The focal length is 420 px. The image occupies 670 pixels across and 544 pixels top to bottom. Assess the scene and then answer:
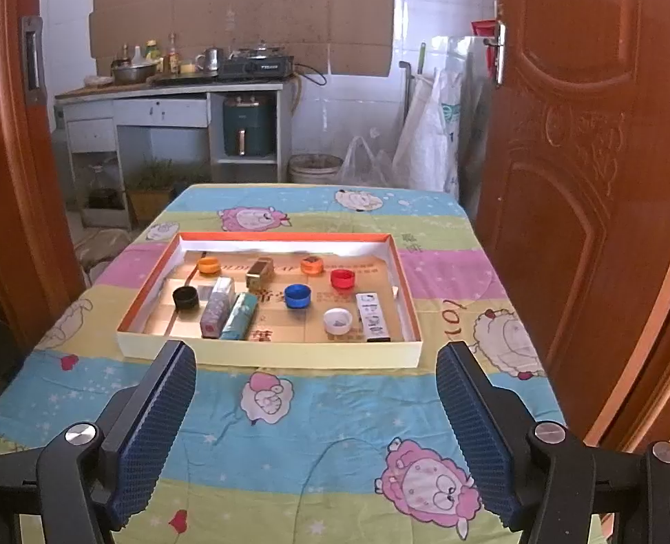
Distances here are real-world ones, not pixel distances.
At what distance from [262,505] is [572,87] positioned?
85.4cm

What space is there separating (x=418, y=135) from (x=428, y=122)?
0.071 metres

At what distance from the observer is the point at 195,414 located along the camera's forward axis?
34.3cm

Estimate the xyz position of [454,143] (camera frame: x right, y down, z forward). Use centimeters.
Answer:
(50.4, -52.8, 166.8)

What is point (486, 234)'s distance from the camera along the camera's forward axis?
1.239 metres

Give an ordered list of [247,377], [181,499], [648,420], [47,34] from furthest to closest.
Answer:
[47,34]
[648,420]
[247,377]
[181,499]

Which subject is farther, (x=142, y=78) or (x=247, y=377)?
(x=142, y=78)

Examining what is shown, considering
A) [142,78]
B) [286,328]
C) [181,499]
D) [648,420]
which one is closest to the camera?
[181,499]

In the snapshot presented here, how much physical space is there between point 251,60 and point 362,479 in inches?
69.46

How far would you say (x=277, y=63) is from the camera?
1.653 m

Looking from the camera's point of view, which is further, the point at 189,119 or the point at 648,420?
the point at 189,119

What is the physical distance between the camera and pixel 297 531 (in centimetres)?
25.6

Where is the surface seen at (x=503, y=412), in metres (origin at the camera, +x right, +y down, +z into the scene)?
(0.038, 0.032, 0.087)

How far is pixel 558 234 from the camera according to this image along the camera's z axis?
80.6cm

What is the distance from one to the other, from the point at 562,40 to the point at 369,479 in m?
0.864

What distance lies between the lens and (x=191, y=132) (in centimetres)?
205.8

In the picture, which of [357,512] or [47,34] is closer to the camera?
[357,512]

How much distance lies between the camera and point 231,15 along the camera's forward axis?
196.3 centimetres

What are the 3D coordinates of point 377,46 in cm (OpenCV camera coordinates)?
(23.9, -120.2, 204.4)

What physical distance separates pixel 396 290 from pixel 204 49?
214.9cm

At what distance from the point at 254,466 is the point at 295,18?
7.387ft

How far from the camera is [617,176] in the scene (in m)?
0.585

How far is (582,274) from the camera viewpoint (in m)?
0.709
